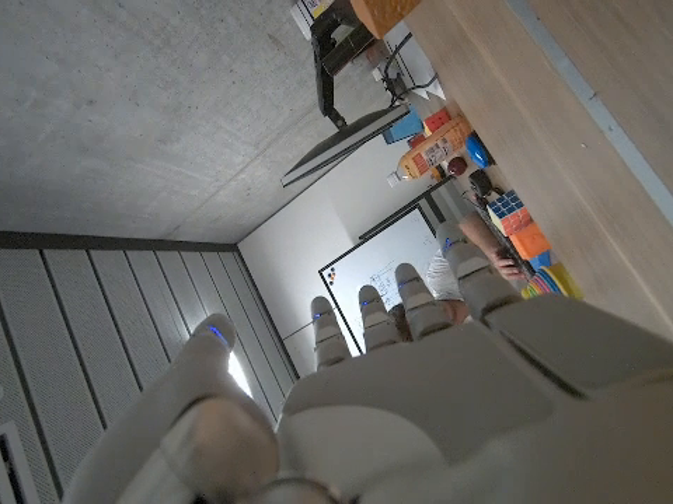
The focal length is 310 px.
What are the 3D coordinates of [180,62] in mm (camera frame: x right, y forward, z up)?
(-536, 1056, 593)

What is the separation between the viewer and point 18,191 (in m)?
1.106

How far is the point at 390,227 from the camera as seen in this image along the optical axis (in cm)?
199.3

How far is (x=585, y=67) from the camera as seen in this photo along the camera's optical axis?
22.5 centimetres

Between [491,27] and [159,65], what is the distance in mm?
1092

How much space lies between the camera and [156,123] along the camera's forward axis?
3.955 feet

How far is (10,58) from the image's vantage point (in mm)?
788

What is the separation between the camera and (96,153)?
115.9 cm

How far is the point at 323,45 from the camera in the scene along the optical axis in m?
0.836

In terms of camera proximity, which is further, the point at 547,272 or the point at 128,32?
the point at 128,32

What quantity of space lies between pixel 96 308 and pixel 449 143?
62.57 inches

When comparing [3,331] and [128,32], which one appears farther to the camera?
[3,331]

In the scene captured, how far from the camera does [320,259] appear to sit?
2420 millimetres

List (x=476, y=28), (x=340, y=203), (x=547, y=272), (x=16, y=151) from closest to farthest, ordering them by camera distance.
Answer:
(x=476, y=28) < (x=547, y=272) < (x=16, y=151) < (x=340, y=203)

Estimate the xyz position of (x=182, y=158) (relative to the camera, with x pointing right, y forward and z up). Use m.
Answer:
(-0.728, 1.444, 0.402)

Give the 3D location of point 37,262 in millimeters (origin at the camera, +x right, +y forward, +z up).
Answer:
(-1291, 1259, -42)

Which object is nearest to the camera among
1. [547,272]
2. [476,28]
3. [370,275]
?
[476,28]

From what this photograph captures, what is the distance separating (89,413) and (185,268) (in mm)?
988

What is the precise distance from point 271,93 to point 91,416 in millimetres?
1438

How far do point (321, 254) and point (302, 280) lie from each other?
255 mm

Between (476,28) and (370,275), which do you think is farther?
(370,275)

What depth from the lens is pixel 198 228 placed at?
6.849 feet

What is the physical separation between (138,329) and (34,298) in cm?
42.6
